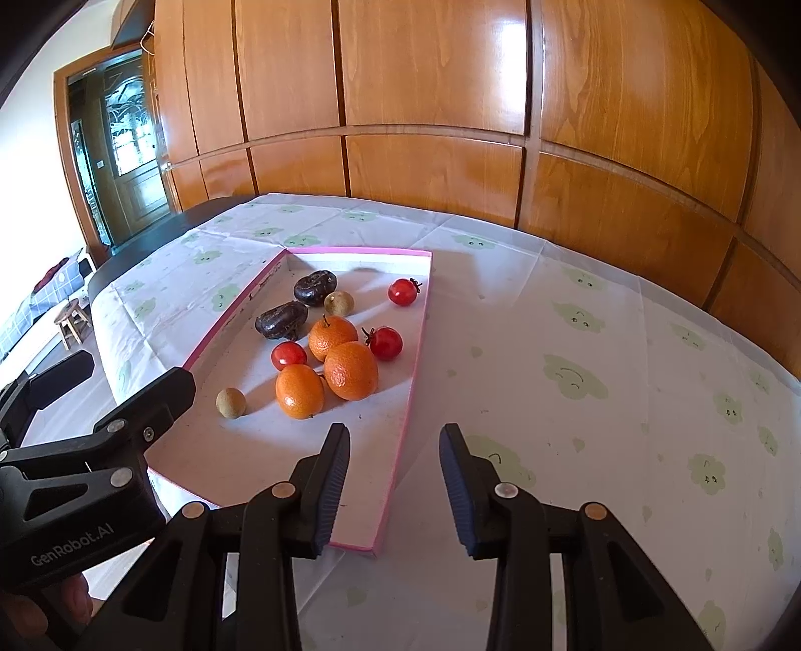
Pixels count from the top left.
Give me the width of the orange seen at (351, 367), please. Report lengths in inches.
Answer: 1.4 in
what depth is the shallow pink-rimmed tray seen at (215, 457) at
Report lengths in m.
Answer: 0.189 m
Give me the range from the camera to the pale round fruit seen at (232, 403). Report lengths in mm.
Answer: 202 mm
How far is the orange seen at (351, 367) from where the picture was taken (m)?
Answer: 0.203 m
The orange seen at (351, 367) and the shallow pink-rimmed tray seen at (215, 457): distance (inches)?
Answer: 4.9 in
